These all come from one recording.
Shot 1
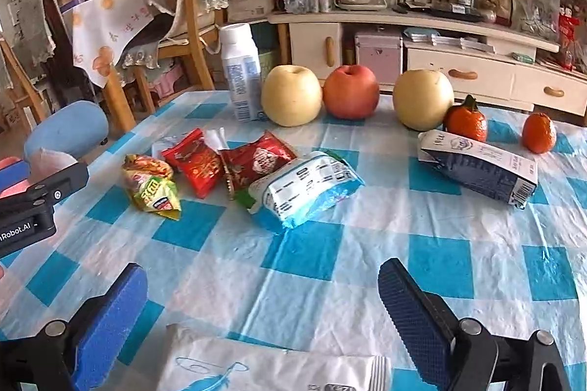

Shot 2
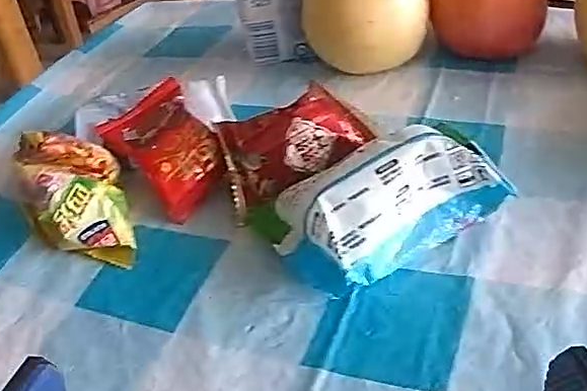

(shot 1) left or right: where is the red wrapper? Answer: left
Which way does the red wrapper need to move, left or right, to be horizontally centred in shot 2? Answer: right
